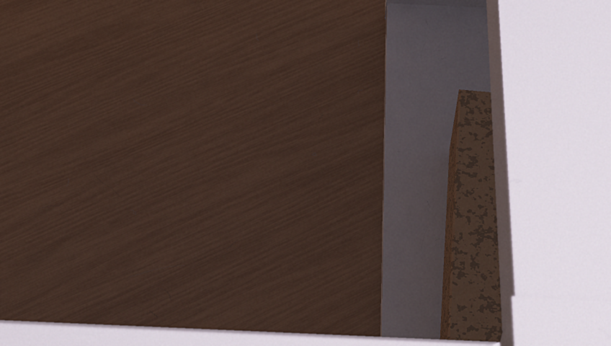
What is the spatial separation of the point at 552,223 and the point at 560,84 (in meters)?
0.02

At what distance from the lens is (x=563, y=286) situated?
0.16 meters

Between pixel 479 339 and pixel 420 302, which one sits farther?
pixel 420 302

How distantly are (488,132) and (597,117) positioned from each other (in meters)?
0.36

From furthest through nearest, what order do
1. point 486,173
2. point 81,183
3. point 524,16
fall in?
1. point 81,183
2. point 486,173
3. point 524,16

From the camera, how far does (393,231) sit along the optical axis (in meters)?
0.55

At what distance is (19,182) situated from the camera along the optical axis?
582 mm

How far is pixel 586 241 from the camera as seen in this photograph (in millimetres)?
164

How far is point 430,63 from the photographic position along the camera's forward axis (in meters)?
0.61

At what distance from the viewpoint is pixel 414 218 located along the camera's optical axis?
0.56 meters

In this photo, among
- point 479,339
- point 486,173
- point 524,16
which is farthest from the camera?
point 486,173

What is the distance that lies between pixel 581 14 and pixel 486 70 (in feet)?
1.40

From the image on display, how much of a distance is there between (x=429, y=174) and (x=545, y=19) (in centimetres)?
38.7

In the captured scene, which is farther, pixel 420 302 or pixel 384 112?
pixel 384 112

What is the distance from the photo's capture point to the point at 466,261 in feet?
1.62

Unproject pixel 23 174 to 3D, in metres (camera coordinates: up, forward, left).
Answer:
(-0.001, 0.584, 0.126)

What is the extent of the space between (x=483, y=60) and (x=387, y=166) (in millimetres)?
79

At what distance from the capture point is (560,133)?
17.5 cm

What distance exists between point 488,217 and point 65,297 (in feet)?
0.59

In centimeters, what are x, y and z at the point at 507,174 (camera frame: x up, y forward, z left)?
(0.0, 17.1, -2.6)

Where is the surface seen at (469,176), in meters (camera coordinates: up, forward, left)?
(-0.001, 0.520, -0.065)

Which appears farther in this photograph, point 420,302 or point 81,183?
point 81,183

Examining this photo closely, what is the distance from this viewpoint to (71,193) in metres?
0.58
